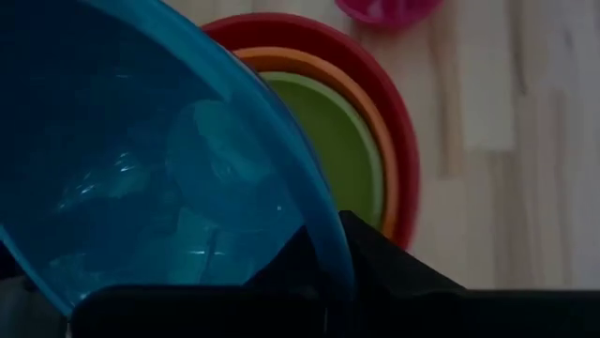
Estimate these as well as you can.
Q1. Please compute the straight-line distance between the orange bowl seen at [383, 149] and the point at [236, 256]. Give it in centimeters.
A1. A string stretched from the orange bowl seen at [383, 149] to the point at [236, 256] would measure 12cm.

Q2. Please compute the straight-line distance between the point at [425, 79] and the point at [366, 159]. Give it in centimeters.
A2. A string stretched from the point at [425, 79] to the point at [366, 159] would measure 15cm.

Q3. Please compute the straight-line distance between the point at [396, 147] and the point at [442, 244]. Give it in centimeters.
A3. A string stretched from the point at [396, 147] to the point at [442, 244] would measure 12cm.

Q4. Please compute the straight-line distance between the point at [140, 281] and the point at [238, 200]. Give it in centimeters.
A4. A string stretched from the point at [140, 281] to the point at [238, 200] would measure 6cm.

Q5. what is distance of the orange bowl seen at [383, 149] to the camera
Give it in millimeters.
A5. The camera is separated from the orange bowl seen at [383, 149] by 199mm.

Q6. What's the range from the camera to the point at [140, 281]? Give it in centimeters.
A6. The point at [140, 281] sits 14cm from the camera.

